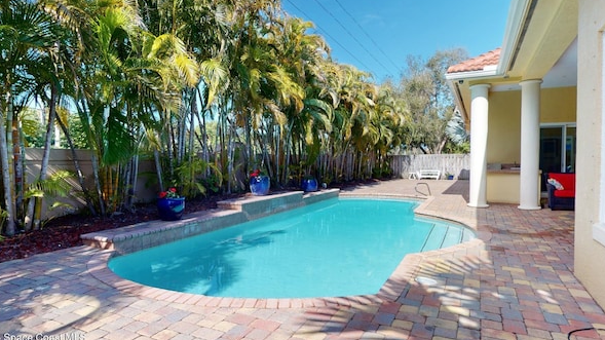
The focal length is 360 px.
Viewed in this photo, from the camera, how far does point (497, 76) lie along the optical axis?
9.66 metres

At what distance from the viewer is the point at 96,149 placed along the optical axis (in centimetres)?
741

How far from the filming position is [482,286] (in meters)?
4.25

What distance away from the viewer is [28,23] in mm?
5717

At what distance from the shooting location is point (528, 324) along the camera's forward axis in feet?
10.8

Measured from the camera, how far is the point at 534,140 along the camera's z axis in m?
9.59

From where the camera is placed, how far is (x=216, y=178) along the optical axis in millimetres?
11459

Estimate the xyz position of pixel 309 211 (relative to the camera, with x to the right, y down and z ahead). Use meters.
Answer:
(0.25, 1.44, 12.73)

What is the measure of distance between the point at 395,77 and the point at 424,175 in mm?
11232

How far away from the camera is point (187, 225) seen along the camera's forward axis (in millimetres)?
7722

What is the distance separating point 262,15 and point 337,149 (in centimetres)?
867

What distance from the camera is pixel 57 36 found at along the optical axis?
5.97 metres

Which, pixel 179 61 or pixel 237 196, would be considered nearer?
pixel 179 61

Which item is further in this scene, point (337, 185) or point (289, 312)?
point (337, 185)

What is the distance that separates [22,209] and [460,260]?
298 inches

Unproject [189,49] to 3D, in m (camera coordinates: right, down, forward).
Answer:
(-3.00, -3.19, 9.56)

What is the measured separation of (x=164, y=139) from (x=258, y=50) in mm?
3899

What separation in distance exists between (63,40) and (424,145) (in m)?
29.4

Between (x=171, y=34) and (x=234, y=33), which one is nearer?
(x=171, y=34)

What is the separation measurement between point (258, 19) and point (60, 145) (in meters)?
8.98

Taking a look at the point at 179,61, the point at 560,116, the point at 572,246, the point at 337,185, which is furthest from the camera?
the point at 337,185

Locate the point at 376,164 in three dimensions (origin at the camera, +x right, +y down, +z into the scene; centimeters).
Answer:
(509, -36, 2505)

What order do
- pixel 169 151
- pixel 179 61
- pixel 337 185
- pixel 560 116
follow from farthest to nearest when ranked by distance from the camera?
pixel 337 185, pixel 560 116, pixel 169 151, pixel 179 61
